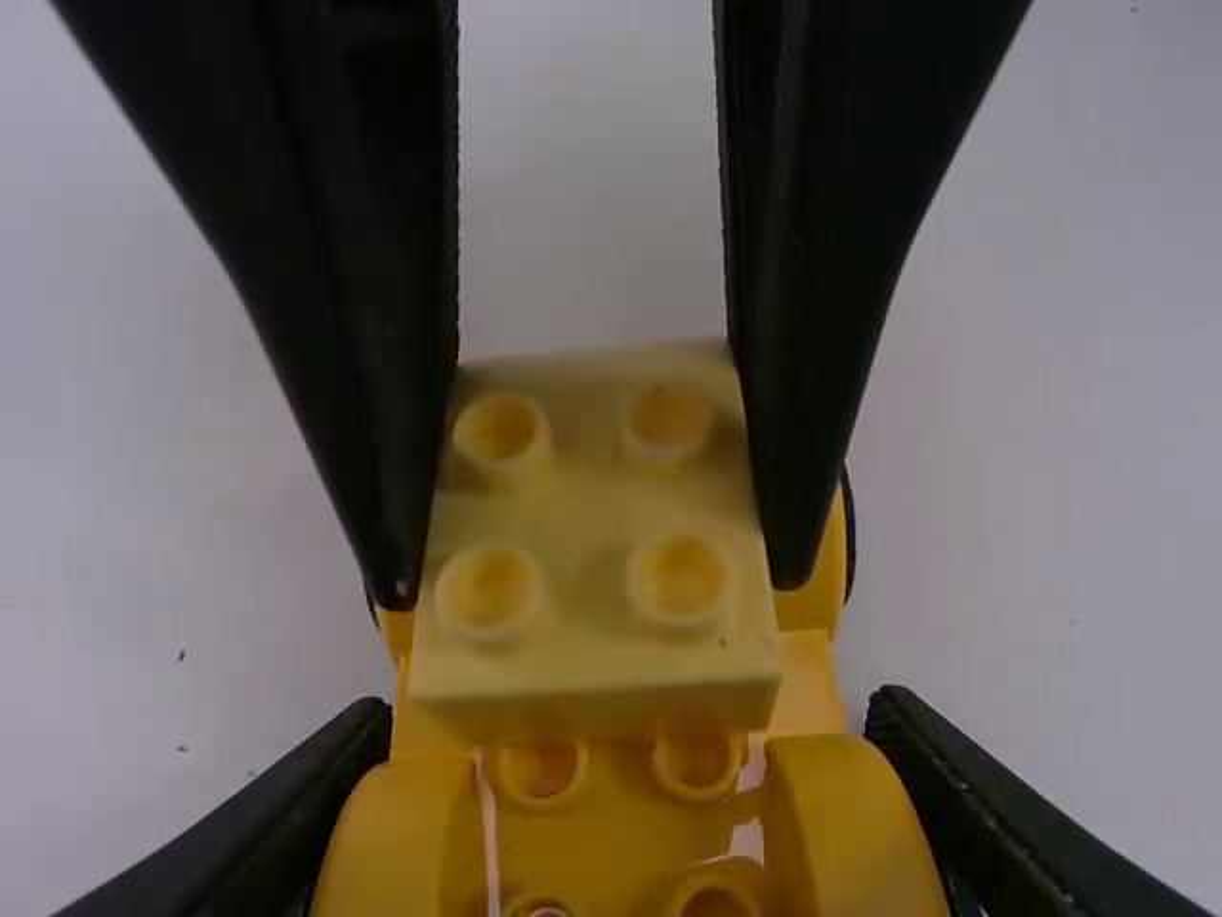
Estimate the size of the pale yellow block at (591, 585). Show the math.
Actual size: about 3.9 cm
Edge pixels: (580, 352), (599, 735)
Apparent size = sqrt((599 - 580)^2 + (735 - 352)^2) = 383 px
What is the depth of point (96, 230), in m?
0.157
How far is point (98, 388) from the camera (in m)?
0.134
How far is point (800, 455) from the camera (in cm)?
6.5
